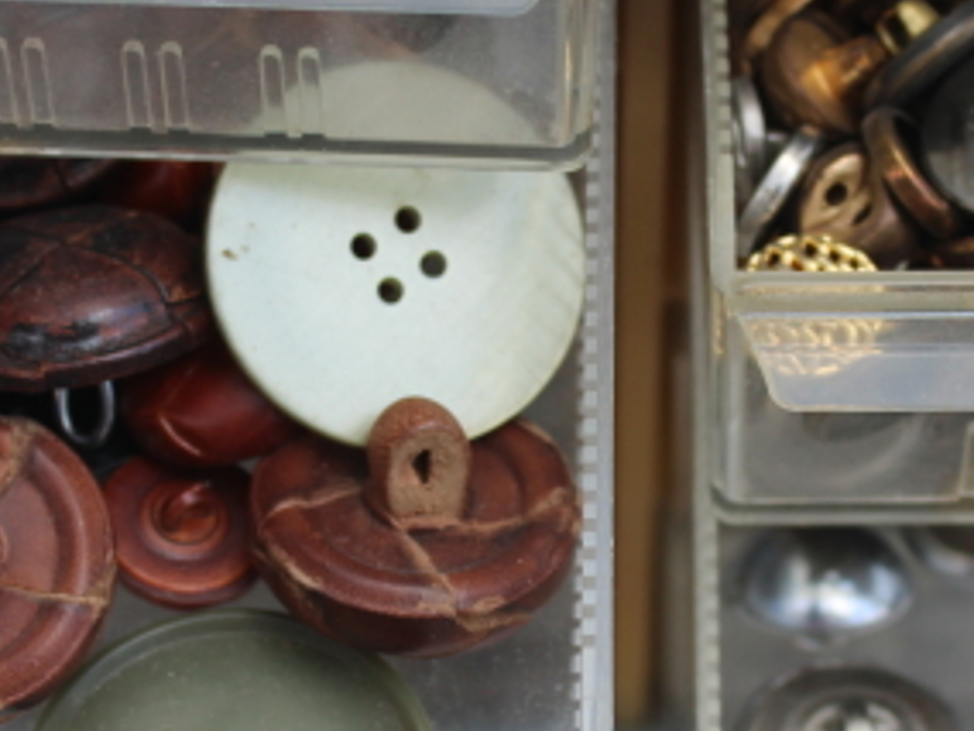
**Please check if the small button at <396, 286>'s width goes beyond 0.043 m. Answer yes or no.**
no

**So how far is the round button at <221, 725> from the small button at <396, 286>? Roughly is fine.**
0.03 m

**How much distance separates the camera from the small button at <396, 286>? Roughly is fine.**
0.28 m

